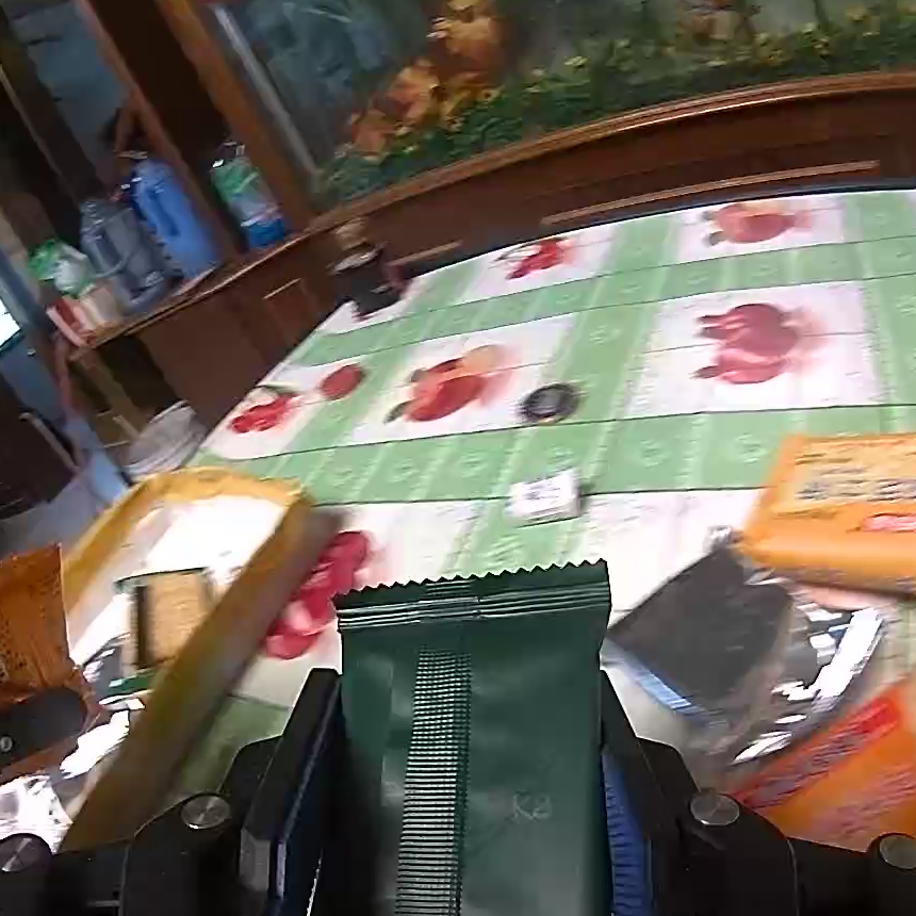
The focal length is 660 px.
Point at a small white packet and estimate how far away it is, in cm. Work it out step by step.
Position in the image: (548, 495)
Opposite edges: (505, 513), (581, 489)
Span in pixels = sqrt((581 - 505)**2 + (513 - 489)**2) = 80 px
Actual span ~ 3.7 cm
Depth = focal length * actual span / span in pixels = 660 * 3.7 / 80 = 30.5 cm
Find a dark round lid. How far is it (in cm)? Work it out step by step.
Position in the image: (548, 403)
Opposite edges: (517, 410), (583, 396)
Span in pixels = sqrt((583 - 517)**2 + (410 - 396)**2) = 67 px
Actual span ~ 4.0 cm
Depth = focal length * actual span / span in pixels = 660 * 4.0 / 67 = 39.4 cm
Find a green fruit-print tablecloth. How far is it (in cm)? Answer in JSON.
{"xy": [808, 413], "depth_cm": 28.1}
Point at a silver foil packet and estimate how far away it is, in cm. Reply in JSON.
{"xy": [745, 648], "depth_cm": 18.3}
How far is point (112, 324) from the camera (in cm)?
176.1
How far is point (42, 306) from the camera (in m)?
1.853
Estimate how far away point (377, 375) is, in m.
0.517
